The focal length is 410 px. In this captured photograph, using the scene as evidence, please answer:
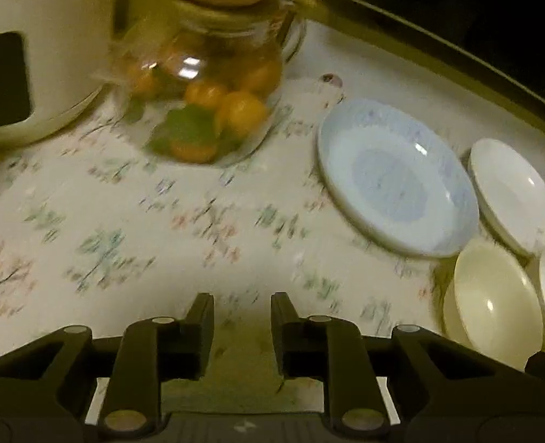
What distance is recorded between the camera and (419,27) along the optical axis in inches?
13.75

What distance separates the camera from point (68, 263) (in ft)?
0.776

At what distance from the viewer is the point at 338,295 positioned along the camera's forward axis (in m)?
0.294

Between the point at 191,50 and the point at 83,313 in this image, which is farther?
the point at 191,50

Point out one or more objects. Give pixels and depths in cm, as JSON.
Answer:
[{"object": "plates", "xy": [395, 175], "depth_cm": 39.3}, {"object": "worktop", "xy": [57, 252], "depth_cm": 23.7}, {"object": "fruit jar", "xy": [203, 83], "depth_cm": 28.3}]

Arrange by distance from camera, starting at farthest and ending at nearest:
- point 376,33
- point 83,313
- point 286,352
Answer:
point 376,33 > point 83,313 > point 286,352

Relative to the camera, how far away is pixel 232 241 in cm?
28.7

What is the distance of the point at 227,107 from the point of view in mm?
304

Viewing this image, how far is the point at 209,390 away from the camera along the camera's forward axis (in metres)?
0.226

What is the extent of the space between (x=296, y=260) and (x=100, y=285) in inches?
5.56

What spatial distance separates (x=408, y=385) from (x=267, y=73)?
0.285m

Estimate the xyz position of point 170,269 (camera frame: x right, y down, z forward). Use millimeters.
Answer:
(-67, 32, 260)

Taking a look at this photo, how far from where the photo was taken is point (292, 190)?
33.4 cm

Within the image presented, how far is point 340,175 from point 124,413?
321 mm

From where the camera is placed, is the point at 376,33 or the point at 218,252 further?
the point at 376,33

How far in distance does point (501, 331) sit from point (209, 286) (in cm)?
26.8

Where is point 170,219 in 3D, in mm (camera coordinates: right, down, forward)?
(-72, -1, 278)

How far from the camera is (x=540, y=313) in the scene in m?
0.299
